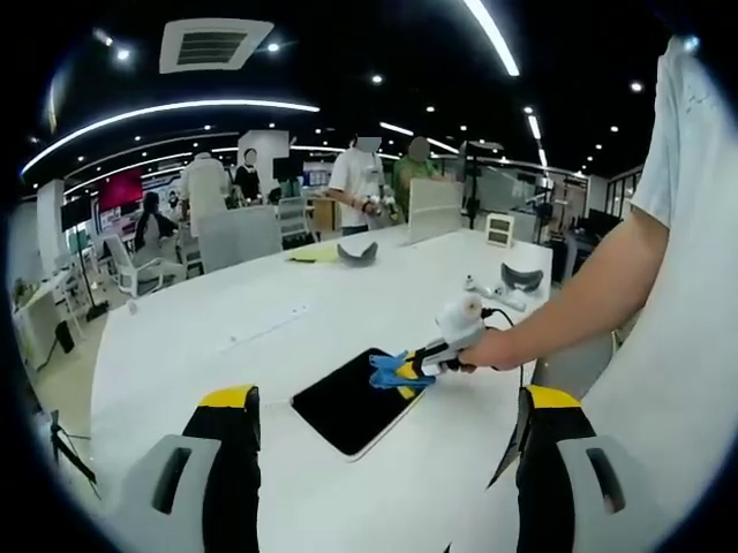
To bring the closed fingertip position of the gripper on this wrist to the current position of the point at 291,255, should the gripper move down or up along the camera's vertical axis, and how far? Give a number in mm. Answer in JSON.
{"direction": "up", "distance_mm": 184}

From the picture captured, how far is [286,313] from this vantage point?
64.8cm

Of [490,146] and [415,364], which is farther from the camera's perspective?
[490,146]

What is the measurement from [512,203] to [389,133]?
352.3 centimetres

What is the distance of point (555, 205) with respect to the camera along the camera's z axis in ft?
15.64

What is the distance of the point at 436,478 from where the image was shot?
25.4 centimetres

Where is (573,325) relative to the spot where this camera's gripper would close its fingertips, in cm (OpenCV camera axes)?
(22.6, 0.1, 9.8)

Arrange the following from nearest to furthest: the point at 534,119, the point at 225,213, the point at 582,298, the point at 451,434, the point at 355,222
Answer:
the point at 582,298 → the point at 451,434 → the point at 225,213 → the point at 355,222 → the point at 534,119

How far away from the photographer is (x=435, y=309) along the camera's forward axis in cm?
70.4

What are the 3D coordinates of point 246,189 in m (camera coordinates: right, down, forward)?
(-2.470, -1.655, 3.633)

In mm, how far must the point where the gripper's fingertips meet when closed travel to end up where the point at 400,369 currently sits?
328

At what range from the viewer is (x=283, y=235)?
2995mm

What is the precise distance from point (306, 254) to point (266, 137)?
5768 millimetres

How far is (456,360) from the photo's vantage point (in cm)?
37.7

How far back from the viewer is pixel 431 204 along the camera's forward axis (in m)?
1.45

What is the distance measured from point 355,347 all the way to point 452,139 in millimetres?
6344

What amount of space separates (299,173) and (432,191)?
3.40 meters

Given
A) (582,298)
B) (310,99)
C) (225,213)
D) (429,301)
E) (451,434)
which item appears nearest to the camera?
(582,298)

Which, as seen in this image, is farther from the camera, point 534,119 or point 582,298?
point 534,119

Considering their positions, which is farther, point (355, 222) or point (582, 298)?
point (355, 222)

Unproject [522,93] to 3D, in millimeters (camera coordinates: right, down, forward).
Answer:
(2273, -3098, 2624)

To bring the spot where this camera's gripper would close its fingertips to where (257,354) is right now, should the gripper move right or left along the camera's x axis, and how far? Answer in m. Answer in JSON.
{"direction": "left", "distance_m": 0.282}

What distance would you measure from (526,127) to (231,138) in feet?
23.93

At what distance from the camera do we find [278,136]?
16.642ft

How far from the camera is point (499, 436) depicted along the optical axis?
1.020ft

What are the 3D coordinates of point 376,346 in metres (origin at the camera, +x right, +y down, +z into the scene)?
(-0.018, 0.145, 0.542)

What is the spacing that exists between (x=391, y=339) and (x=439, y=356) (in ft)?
0.64
